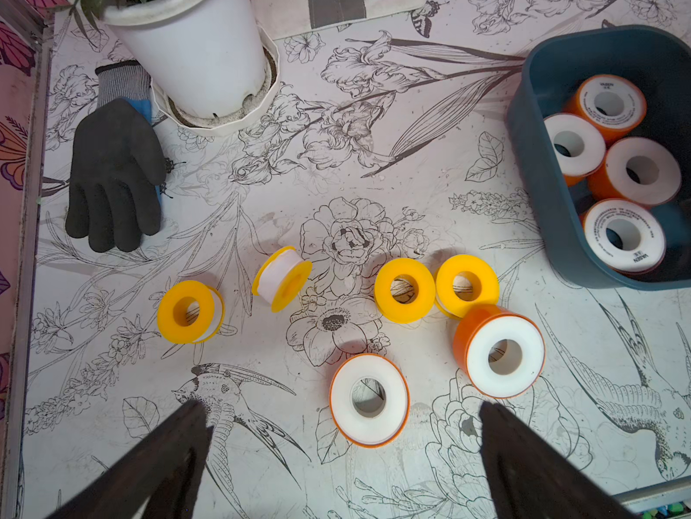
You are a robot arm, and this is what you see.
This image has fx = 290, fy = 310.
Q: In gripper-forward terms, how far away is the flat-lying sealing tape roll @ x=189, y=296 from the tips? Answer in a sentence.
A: It's 18.2 cm.
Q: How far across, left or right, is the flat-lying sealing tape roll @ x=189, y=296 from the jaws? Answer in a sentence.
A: My estimate is 15.6 cm to the left.
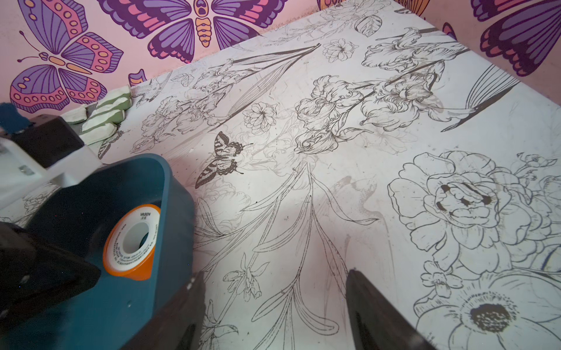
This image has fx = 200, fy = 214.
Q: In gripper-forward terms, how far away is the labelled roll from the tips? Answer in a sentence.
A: It's 9.7 cm.
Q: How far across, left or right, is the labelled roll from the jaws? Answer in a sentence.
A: My estimate is 15.8 cm to the left.
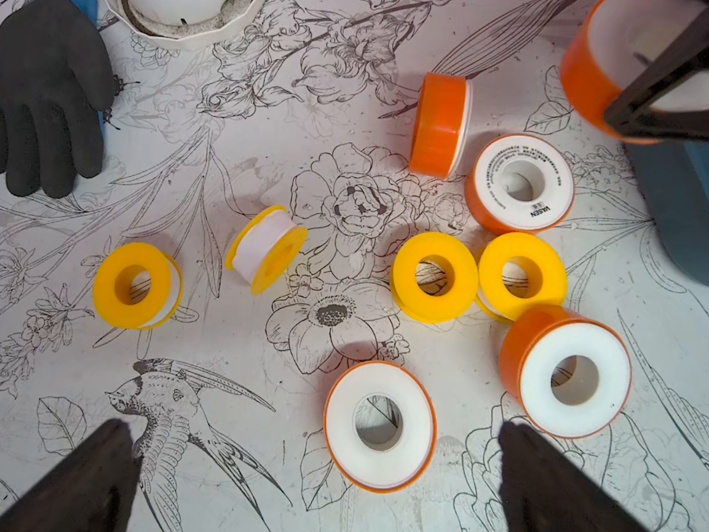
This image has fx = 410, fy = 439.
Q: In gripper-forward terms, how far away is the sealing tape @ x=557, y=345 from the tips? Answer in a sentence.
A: It's 12.9 cm.
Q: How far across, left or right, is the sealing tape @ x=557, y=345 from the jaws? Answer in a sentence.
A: My estimate is 14.6 cm to the right.
